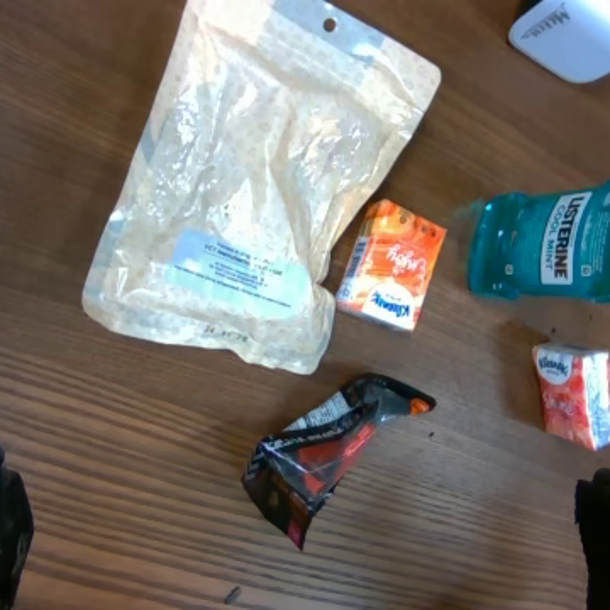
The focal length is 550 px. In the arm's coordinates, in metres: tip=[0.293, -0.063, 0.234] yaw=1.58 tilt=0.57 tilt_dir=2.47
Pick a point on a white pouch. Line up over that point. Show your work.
White pouch: pixel (295, 94)
Where the gripper would land: (150, 351)
Offset right in the picture: about 0.077 m
Offset up in the picture: about 0.152 m
Picture right, in the arm's axes = (cos(yaw), sin(yaw)) = (cos(1.58), sin(1.58)) = (-0.009, 1.000)
Picture up, in the arm's axes = (-sin(yaw), cos(yaw)) = (-1.000, -0.009)
Move = offset right * picture right + offset up * picture up = 0.077 * (-0.009, 1.000) + 0.152 * (-1.000, -0.009) = (-0.153, 0.076) m
Goal = tip + move = (0.293, -0.063) + (-0.153, 0.076) = (0.140, 0.013) m
Length of the move = sqrt((-0.153)^2 + 0.076^2) = 0.171 m
Lined up before the move (within 0.02 m)? 0.171 >= 0.02, so no
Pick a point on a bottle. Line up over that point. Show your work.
Bottle: pixel (588, 244)
Where the gripper would land: (150, 351)
Offset right in the picture: about 0.229 m
Offset up in the picture: about 0.066 m
Picture right, in the arm's axes = (cos(yaw), sin(yaw)) = (cos(1.58), sin(1.58)) = (-0.009, 1.000)
Picture up, in the arm's axes = (-sin(yaw), cos(yaw)) = (-1.000, -0.009)
Move = offset right * picture right + offset up * picture up = 0.229 * (-0.009, 1.000) + 0.066 * (-1.000, -0.009) = (-0.068, 0.228) m
Goal = tip + move = (0.293, -0.063) + (-0.068, 0.228) = (0.225, 0.165) m
Length of the move = sqrt((-0.068)^2 + 0.228^2) = 0.238 m
Lined up before the move (within 0.02 m)? 0.238 >= 0.02, so no
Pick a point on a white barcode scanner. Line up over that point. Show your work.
White barcode scanner: pixel (582, 36)
Where the gripper would land: (150, 351)
Offset right in the picture: about 0.289 m
Offset up in the picture: about 0.221 m
Picture right, in the arm's axes = (cos(yaw), sin(yaw)) = (cos(1.58), sin(1.58)) = (-0.009, 1.000)
Picture up, in the arm's axes = (-sin(yaw), cos(yaw)) = (-1.000, -0.009)
Move = offset right * picture right + offset up * picture up = 0.289 * (-0.009, 1.000) + 0.221 * (-1.000, -0.009) = (-0.224, 0.287) m
Goal = tip + move = (0.293, -0.063) + (-0.224, 0.287) = (0.069, 0.224) m
Length of the move = sqrt((-0.224)^2 + 0.287^2) = 0.364 m
Lined up before the move (within 0.02 m)? 0.364 >= 0.02, so no
